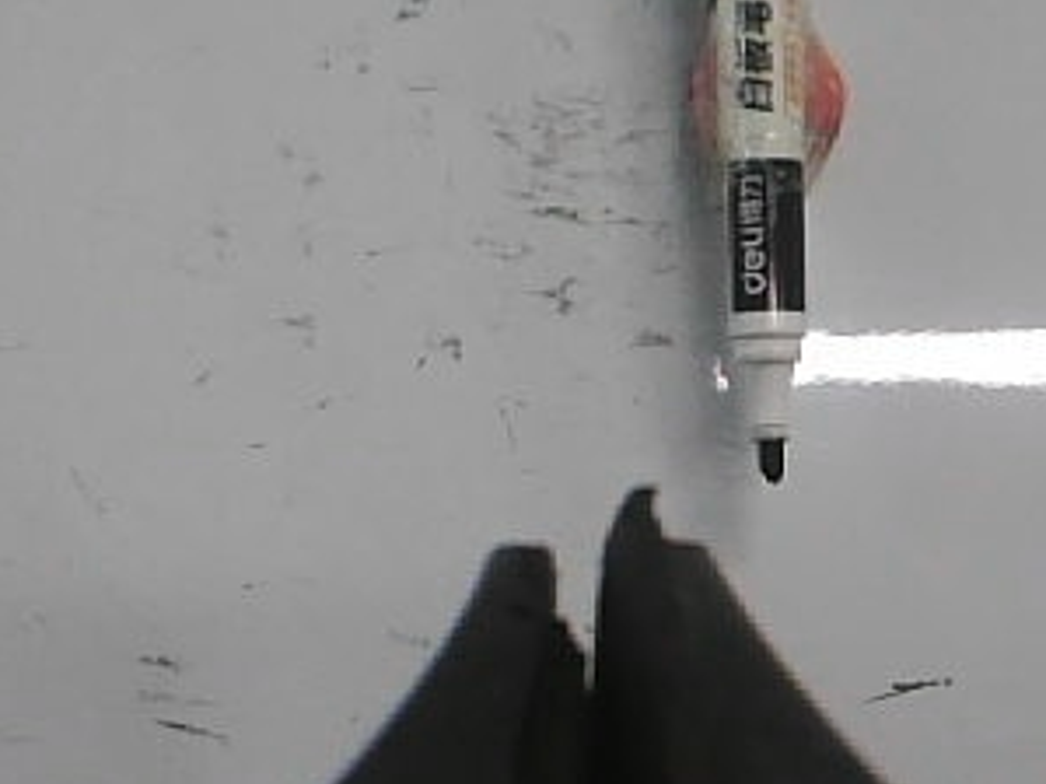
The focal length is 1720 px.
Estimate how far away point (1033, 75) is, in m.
0.340
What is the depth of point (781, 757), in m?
0.084
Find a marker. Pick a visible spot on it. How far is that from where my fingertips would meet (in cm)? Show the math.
Where the fingertips would meet: at (600, 773), depth: about 11.6 cm
Marker: at (764, 89), depth: about 31.3 cm
Forward = object depth - fingertip depth = 31.3 - 11.6 = 19.7 cm
Right of the fingertips: about 2.9 cm
Down from the fingertips: about -6.8 cm
Straight-line distance = sqrt(forward^2 + right^2 + down^2) = sqrt(19.7^2 + 2.9^2 + (-6.8)^2) = 21.0 cm
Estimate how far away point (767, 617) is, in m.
0.330
